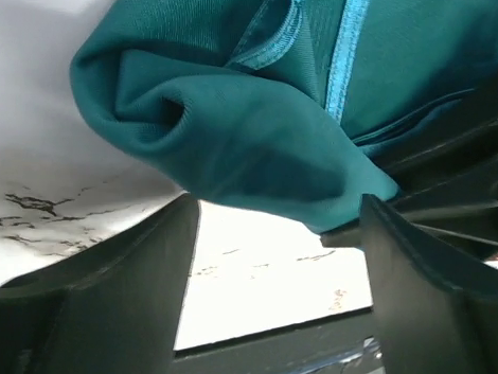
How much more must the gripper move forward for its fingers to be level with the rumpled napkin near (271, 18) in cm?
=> 2.8
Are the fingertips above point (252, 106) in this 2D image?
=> no
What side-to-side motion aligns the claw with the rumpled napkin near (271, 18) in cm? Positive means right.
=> -0.1
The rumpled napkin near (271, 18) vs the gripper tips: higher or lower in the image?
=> higher
